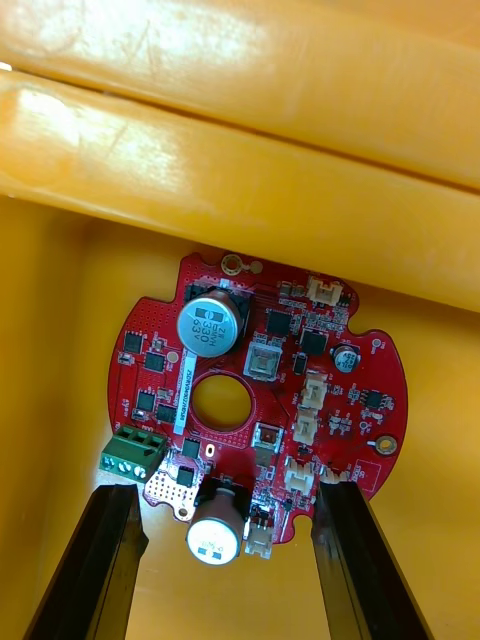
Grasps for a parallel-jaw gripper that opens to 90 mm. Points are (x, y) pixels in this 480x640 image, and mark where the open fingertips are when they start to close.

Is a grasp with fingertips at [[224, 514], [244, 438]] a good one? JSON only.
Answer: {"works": false, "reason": "misses"}

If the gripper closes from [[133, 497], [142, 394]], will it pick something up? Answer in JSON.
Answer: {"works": true}

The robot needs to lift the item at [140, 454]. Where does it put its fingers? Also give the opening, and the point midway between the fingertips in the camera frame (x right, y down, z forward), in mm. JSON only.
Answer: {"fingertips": [[132, 488], [147, 403]], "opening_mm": 31, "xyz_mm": [-29, 44, 125]}

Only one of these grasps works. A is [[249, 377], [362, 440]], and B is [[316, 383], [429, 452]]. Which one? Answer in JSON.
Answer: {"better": "A", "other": "finger_hits_object"}

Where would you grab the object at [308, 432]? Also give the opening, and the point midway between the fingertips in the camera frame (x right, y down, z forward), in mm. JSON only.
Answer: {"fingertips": [[261, 389], [358, 415]], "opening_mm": 29, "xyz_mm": [23, 27, 114]}

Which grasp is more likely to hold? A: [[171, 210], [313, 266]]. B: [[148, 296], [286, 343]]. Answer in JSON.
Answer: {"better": "B", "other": "misses"}

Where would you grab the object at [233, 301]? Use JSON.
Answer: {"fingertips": [[168, 268], [264, 363]]}

